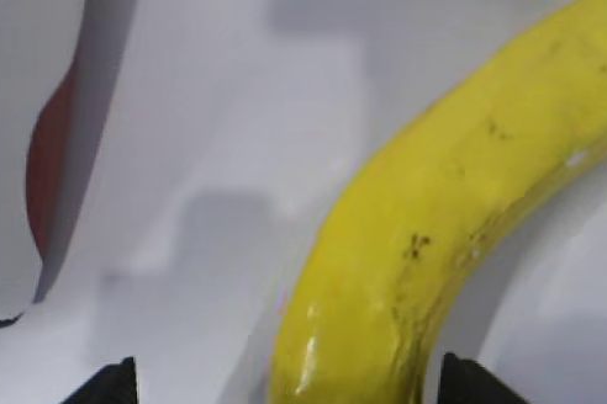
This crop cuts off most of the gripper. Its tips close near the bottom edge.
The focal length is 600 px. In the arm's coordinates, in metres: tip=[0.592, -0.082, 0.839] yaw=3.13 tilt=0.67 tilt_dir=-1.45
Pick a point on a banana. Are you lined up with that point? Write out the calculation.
Banana: at (411, 320)
Going straight down, the gripper lands at: (284, 399)
Offset right in the image ~ 0.025 m
Offset up in the image ~ 0.014 m
Image right, in the arm's axes = (cos(yaw), sin(yaw)) = (cos(3.13), sin(3.13)) = (-1.000, 0.012)
Image up, in the arm's axes = (-sin(yaw), cos(yaw)) = (-0.012, -1.000)
Move = offset right * image right + offset up * image up = 0.025 * (-1.000, 0.012) + 0.014 * (-0.012, -1.000) = (-0.025, -0.014) m
Goal = tip + move = (0.592, -0.082) + (-0.025, -0.014) = (0.567, -0.096) m
Length of the move = sqrt((-0.025)**2 + (-0.014)**2) = 0.029 m
Lined up (within 0.02 m)? 0.029 >= 0.02, so no
